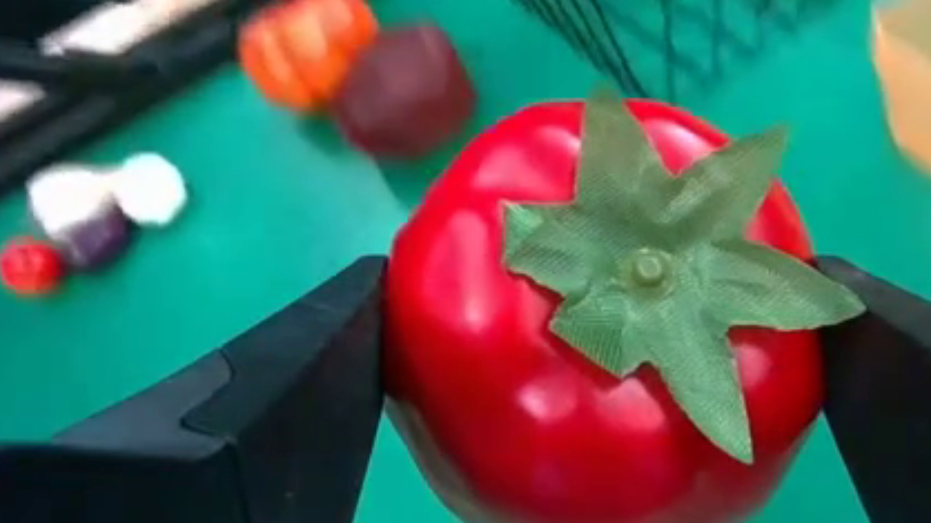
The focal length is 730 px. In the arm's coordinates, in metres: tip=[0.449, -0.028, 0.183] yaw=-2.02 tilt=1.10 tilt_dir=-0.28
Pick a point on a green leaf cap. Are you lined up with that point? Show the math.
Green leaf cap: at (606, 337)
Where the gripper would land if lowered straight down: (616, 295)
Gap right in the picture ≈ 0.002 m
Gap up in the picture ≈ -0.016 m
Picture right, in the arm's axes = (cos(yaw), sin(yaw)) = (cos(-2.02), sin(-2.02)) = (-0.434, -0.901)
Picture up, in the arm's axes = (-sin(yaw), cos(yaw)) = (0.901, -0.434)
Move = gap right * picture right + gap up * picture up = 0.002 * (-0.434, -0.901) + (-0.016) * (0.901, -0.434) = (-0.015, 0.005) m
Goal = tip + move = (0.449, -0.028) + (-0.015, 0.005) = (0.434, -0.023) m
Distance to move = sqrt((-0.015)^2 + 0.005^2) = 0.016 m
Lined up (within 0.02 m)? 0.016 < 0.02, so yes
